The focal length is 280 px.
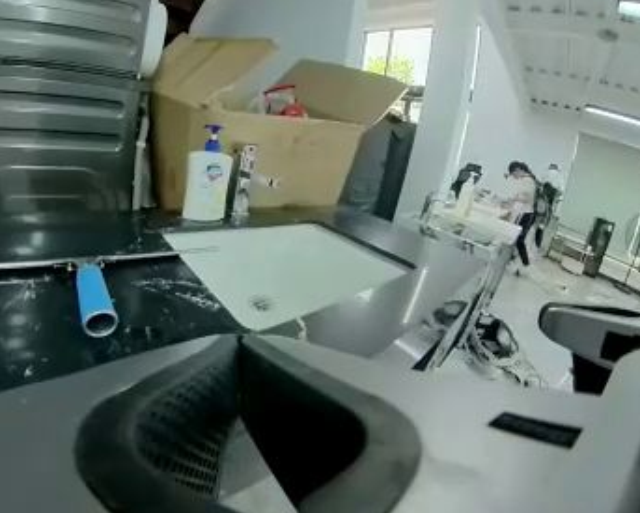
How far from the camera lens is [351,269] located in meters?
0.54

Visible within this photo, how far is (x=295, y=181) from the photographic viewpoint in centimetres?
81.6

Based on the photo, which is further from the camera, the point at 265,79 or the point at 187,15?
the point at 187,15

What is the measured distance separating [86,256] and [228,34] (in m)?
2.05

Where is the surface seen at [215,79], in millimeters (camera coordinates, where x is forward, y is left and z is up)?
(567, 237, 433)

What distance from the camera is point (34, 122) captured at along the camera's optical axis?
1.336 feet

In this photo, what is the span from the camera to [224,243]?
50.2cm

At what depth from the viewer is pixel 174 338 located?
0.25 metres

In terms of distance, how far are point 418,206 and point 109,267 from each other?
187.4 centimetres

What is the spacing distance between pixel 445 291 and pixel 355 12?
121.8cm

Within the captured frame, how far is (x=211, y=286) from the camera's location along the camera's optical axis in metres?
0.35

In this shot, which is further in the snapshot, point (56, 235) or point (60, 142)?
point (60, 142)

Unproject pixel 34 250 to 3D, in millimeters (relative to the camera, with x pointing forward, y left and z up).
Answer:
(260, 379, -11)

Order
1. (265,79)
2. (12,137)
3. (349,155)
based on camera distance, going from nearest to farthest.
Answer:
(12,137) → (349,155) → (265,79)

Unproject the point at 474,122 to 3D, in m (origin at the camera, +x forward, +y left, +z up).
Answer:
(4.739, -2.924, 2.258)

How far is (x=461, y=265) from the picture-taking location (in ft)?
2.32

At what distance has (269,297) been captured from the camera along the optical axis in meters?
0.38

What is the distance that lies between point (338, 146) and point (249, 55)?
0.39 meters

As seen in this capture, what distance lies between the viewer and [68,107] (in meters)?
0.46

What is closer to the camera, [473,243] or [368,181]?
[473,243]

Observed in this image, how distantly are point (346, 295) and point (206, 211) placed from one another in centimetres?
33.0

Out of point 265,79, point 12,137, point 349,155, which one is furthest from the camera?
point 265,79

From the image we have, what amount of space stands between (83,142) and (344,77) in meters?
1.02
